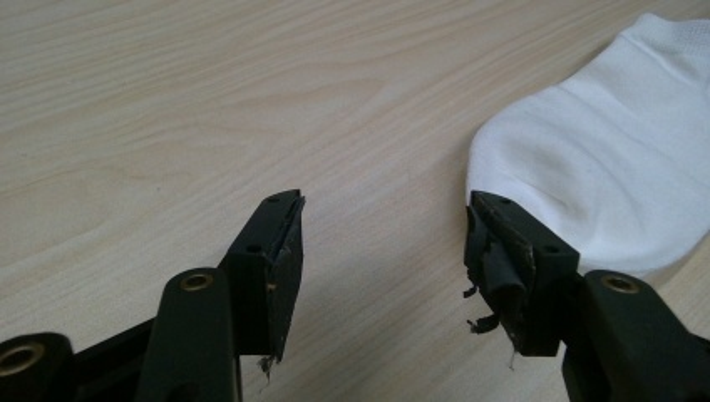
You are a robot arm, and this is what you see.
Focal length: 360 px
[request] How much farther into the scene does the spot at (72, 156) lie than the spot at (342, 377)? [millimetres]
[reply] 31
[request] How far from the spot at (317, 61) is the spot at (576, 109)? [millimetres]
[reply] 121
[request] What's the camera's distance to the spot at (573, 198)? [millimetres]
[reply] 123
[request] Is the spot at (384, 310) nearer to the point the photo was taken from than the spot at (576, 109)? (Y/N)
[reply] Y
[request] From where this photo was taken, how far away is the spot at (315, 66)? [millimetres]
[reply] 175
